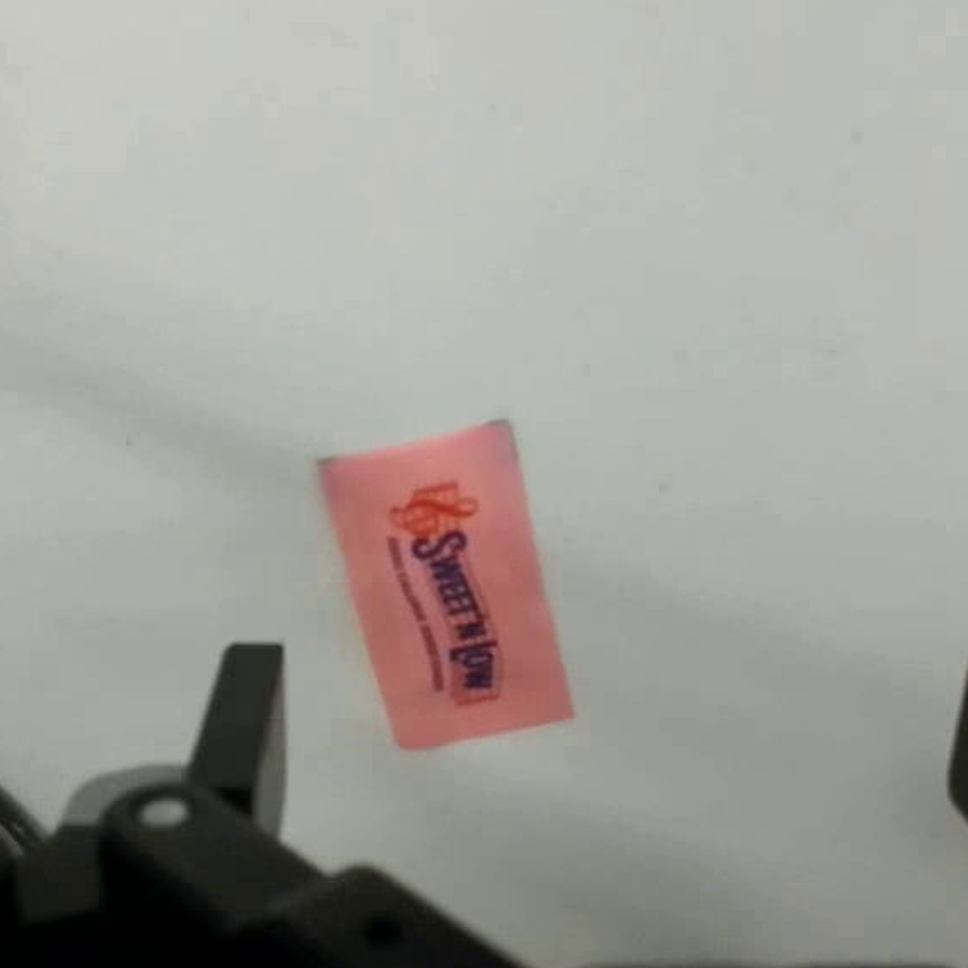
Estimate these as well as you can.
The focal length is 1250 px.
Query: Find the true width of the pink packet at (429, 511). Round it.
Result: 4 centimeters
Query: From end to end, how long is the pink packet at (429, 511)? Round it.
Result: 6 centimeters
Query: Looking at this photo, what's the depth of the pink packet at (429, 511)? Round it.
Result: 24 centimeters
